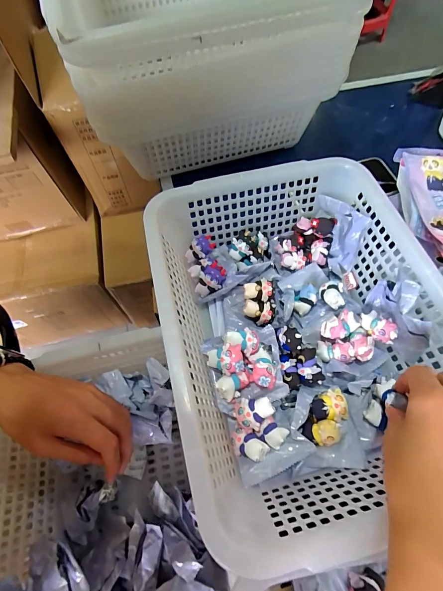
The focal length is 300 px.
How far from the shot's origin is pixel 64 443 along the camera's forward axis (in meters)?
0.29

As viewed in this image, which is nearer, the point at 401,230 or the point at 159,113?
the point at 401,230

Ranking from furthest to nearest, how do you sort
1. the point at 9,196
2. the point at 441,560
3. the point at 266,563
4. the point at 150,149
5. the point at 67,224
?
the point at 67,224, the point at 9,196, the point at 150,149, the point at 266,563, the point at 441,560

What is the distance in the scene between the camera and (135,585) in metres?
0.31

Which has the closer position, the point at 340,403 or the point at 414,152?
the point at 340,403

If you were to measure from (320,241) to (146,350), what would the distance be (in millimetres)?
267

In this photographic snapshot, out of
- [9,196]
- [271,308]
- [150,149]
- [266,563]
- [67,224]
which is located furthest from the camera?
[67,224]

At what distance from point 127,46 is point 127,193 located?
0.59 m

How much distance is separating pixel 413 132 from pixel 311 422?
0.57 meters

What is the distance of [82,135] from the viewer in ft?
2.29

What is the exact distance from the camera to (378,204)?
33.5 cm

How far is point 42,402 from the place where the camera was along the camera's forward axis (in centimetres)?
29.0

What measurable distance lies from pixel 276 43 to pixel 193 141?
0.15 meters

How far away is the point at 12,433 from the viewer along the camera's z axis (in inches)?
11.24

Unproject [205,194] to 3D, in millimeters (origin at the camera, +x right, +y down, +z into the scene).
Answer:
(-18, -116, 342)

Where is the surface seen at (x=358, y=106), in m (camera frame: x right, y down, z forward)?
(0.268, -0.370, 0.588)

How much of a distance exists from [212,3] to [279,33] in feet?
0.36

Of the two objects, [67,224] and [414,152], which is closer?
[414,152]

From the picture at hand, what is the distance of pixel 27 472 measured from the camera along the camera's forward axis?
0.37 meters

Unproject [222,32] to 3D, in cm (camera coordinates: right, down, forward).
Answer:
(0.1, -26.1, 29.7)

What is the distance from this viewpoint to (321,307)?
36.3 cm

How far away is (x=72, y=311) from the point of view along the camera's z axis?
92.3cm

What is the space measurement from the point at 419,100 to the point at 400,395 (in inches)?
24.80
